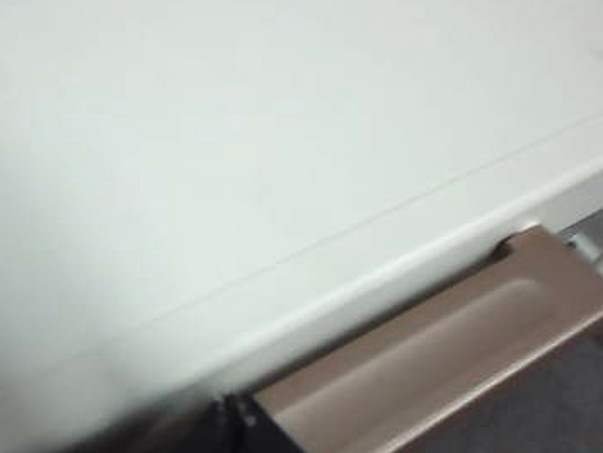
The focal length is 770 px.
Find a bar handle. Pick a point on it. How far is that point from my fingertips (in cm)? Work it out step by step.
Where the fingertips would meet: at (240, 450), depth: about 12.3 cm
Bar handle: at (435, 355), depth: about 17.1 cm
Ahead = object depth - fingertip depth = 17.1 - 12.3 = 4.8 cm
Right of the fingertips: about 4.3 cm
Down from the fingertips: about -1.0 cm
Distance = sqrt(ahead^2 + right^2 + down^2) = sqrt(4.8^2 + 4.3^2 + (-1.0)^2) = 6.5 cm
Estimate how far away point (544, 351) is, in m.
0.173
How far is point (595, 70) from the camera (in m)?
0.216
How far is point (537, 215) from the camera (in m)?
0.193
